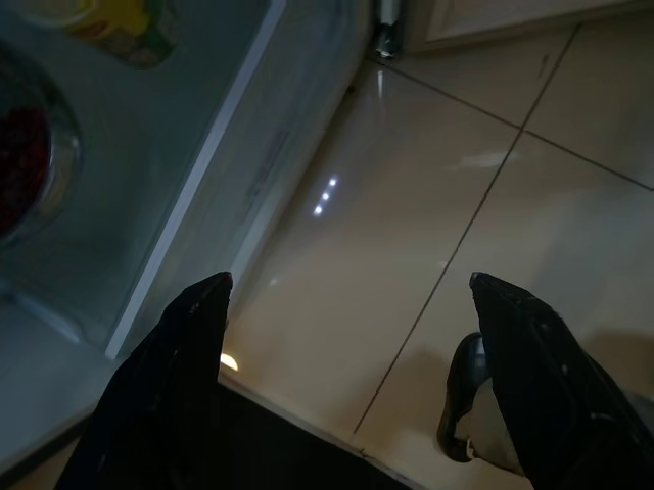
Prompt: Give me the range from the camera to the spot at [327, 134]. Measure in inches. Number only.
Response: 23.3

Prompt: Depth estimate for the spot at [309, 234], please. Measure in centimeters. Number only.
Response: 61.0

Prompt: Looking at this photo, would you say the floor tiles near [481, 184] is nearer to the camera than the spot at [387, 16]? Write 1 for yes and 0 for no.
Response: 0

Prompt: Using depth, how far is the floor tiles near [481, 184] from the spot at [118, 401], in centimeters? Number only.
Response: 59.5

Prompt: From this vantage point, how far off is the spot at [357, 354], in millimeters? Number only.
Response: 620

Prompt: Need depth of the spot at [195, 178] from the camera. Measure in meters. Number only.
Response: 0.315

